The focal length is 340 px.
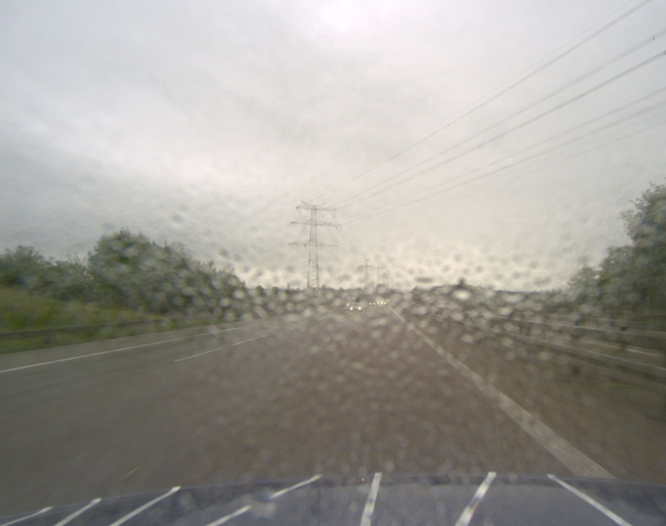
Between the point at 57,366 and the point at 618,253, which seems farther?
the point at 618,253

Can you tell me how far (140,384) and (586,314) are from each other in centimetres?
4560

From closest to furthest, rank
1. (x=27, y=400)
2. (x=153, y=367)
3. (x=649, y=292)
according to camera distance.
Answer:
(x=27, y=400)
(x=153, y=367)
(x=649, y=292)

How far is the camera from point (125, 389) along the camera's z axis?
7296 mm

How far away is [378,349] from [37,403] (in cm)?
832

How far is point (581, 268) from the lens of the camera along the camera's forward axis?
1727 inches

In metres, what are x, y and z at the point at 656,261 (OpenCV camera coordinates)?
(30.47, -0.25, 27.95)

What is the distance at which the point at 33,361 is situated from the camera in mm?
12327

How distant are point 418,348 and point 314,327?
1193 centimetres

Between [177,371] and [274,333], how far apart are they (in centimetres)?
993

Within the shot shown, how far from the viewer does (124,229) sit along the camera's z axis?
39512 mm

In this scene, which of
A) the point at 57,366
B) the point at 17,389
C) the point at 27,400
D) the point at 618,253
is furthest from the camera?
the point at 618,253

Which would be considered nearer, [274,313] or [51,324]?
[51,324]

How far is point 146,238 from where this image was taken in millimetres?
40937

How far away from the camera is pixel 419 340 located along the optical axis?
13.2 m

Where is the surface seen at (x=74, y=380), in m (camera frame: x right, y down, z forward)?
(-6.02, 2.88, 8.68)

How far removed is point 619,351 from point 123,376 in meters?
10.4

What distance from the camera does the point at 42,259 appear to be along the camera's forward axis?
28.8 metres

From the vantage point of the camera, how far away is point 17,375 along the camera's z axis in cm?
976

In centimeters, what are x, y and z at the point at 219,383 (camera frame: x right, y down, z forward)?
(-234, 260, 728)

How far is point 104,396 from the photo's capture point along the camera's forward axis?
691 centimetres

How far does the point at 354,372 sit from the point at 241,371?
2.87 m

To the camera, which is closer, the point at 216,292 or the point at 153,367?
the point at 153,367
